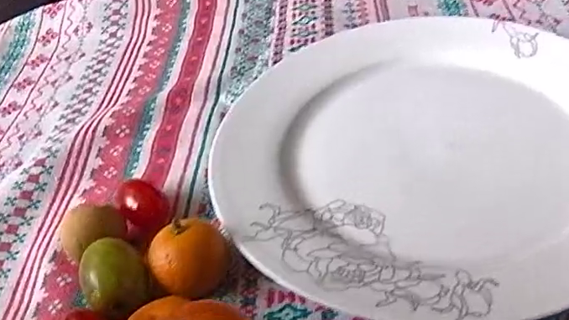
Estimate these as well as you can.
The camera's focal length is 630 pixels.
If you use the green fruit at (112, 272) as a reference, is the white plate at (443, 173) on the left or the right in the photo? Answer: right
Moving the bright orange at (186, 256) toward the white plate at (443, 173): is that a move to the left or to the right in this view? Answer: right
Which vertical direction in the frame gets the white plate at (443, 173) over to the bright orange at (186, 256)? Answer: down
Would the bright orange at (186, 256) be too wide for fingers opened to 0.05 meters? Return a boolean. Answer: False
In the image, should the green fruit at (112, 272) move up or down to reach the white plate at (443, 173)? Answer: up
